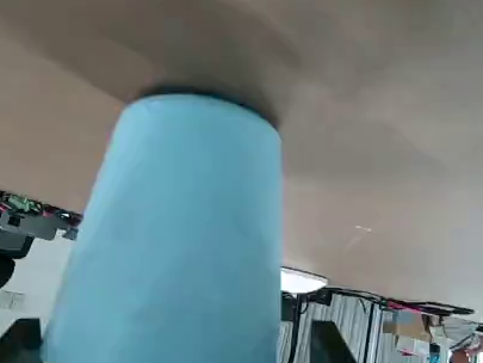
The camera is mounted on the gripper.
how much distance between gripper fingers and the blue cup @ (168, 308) 0.045 m
